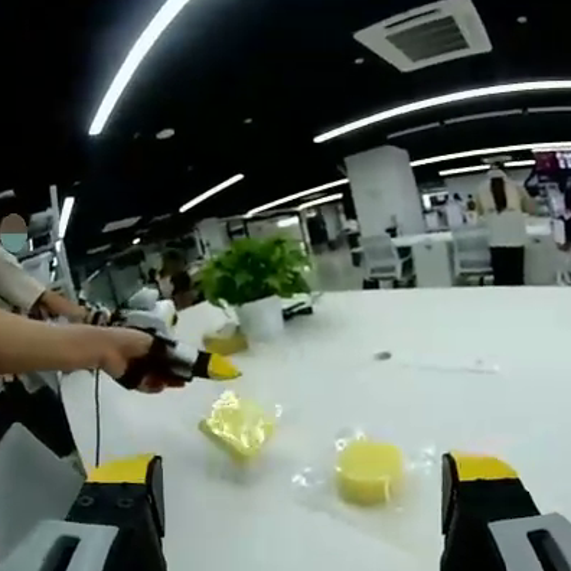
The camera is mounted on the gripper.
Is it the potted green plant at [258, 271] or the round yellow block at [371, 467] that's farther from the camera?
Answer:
the potted green plant
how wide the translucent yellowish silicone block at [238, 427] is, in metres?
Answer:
0.085 metres
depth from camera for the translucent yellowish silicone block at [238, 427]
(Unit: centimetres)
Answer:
38.0 centimetres
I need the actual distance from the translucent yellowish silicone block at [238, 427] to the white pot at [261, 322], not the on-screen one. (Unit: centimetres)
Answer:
55.5 centimetres
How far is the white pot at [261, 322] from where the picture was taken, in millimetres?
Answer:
914 millimetres
